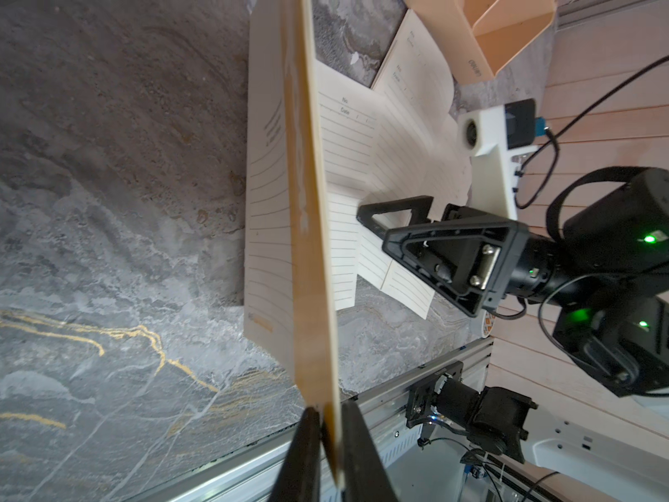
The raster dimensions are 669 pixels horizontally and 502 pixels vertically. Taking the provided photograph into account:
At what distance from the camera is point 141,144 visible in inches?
6.18

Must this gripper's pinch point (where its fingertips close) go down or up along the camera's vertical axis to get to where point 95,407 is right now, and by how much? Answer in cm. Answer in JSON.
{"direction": "down", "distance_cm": 3.4}

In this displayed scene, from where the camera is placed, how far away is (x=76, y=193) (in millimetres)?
141

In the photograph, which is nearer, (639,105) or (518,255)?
(518,255)

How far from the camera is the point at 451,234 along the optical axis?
18.8cm

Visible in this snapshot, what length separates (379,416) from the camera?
383 millimetres

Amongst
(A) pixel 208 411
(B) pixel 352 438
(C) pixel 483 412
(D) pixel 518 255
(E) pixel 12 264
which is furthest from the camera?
(C) pixel 483 412

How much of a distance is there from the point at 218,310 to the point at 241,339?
0.104 feet

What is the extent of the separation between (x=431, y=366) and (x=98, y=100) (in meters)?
0.524

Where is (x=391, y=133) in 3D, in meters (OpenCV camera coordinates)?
(0.060, -0.117, 0.304)

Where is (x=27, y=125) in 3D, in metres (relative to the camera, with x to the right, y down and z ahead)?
(-0.140, -0.054, 0.127)

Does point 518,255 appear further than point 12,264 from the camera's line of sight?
Yes

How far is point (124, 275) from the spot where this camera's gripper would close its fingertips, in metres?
0.143

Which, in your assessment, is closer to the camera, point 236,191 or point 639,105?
point 236,191

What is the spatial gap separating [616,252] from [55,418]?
0.366 metres

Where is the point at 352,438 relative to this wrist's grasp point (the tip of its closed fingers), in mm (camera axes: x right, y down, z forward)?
(6, -5, -19)

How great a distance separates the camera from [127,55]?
0.147m

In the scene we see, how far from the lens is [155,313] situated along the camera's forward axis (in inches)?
6.90

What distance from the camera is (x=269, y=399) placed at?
0.249 metres

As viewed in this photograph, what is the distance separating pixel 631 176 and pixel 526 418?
0.347 meters

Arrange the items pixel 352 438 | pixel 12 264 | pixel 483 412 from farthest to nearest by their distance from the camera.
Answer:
pixel 483 412 > pixel 12 264 > pixel 352 438

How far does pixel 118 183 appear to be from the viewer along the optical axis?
153mm

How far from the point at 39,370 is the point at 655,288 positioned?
380mm

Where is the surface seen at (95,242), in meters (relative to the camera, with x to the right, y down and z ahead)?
(-0.129, -0.004, 0.150)

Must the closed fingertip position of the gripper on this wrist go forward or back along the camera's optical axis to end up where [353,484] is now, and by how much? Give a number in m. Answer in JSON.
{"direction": "back", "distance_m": 0.031}

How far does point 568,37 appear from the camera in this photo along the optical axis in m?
0.659

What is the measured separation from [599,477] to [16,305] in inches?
21.90
